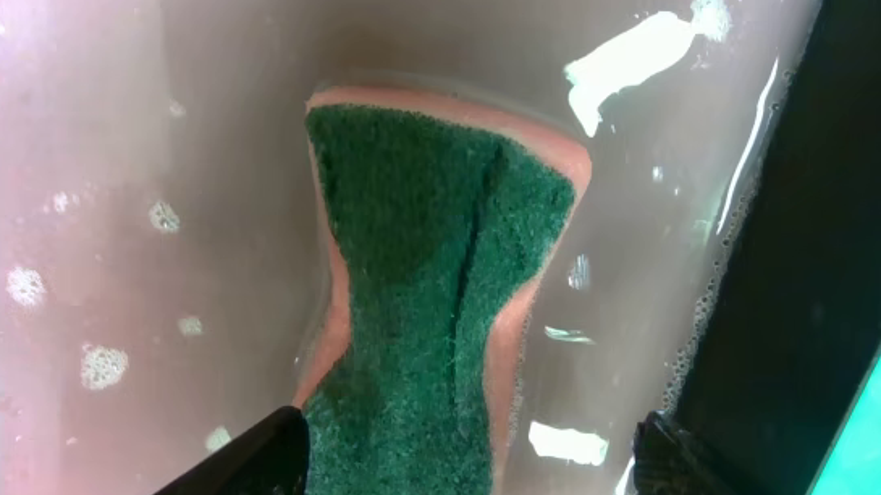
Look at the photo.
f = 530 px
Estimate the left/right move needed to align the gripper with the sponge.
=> 0.3 cm to the left
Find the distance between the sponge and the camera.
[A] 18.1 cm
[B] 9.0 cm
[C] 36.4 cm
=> B
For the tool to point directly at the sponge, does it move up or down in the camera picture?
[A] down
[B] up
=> B
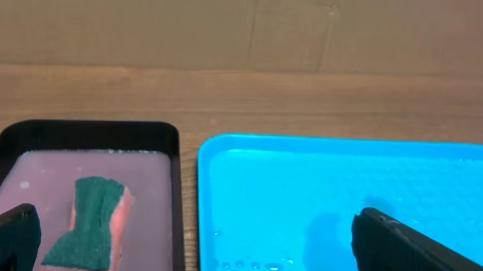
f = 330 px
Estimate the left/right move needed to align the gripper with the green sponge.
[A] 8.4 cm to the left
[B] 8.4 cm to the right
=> A
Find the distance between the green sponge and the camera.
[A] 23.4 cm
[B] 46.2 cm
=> A
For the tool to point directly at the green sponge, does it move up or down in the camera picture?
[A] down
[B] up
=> A
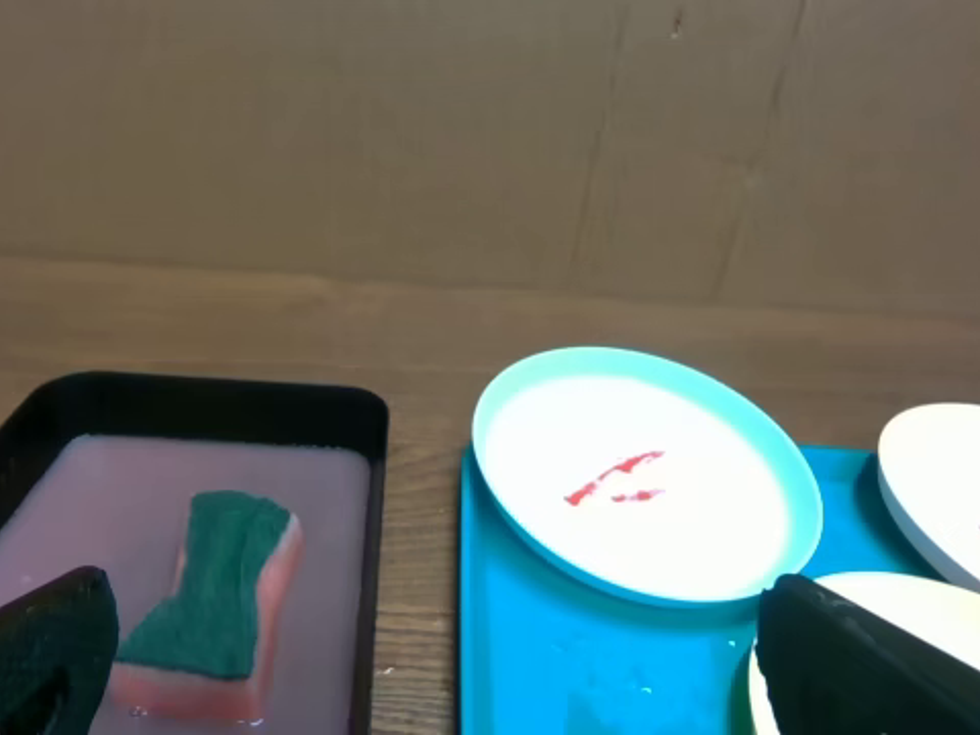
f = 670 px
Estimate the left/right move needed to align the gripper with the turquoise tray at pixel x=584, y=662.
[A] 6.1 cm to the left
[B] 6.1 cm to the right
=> B
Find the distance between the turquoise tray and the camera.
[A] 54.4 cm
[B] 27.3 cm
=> B
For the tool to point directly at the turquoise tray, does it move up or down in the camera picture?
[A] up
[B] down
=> B
